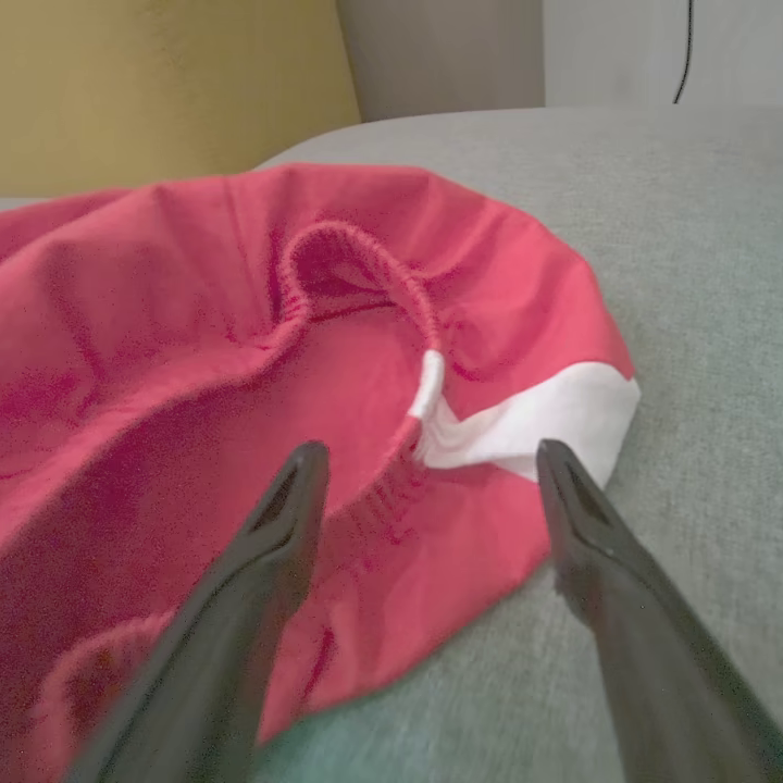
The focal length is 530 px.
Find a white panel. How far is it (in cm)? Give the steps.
Pixel: (537, 419)
Edges: (411, 407), (629, 427)
Apparent span = sqrt((629 - 411)^2 + (427 - 407)^2) = 219 px
Actual span: about 5.5 cm
Depth = focal length * actual span / apparent span = 530 * 5.5 / 219 = 13.3 cm
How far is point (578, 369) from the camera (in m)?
0.13
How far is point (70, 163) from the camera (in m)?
0.57
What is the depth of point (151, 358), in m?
0.14
